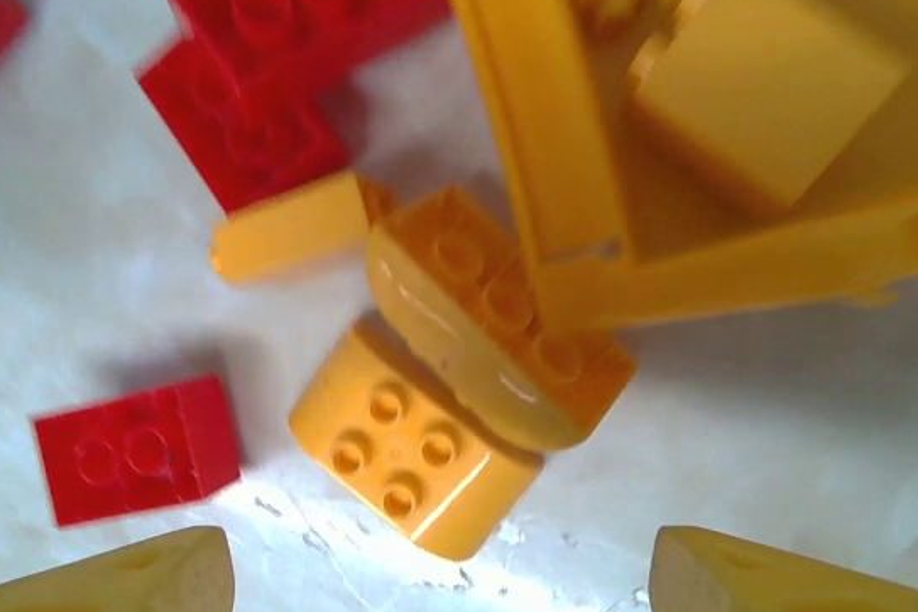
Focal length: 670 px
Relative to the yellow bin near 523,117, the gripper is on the left.
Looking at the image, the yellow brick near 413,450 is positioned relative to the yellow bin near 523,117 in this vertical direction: down.
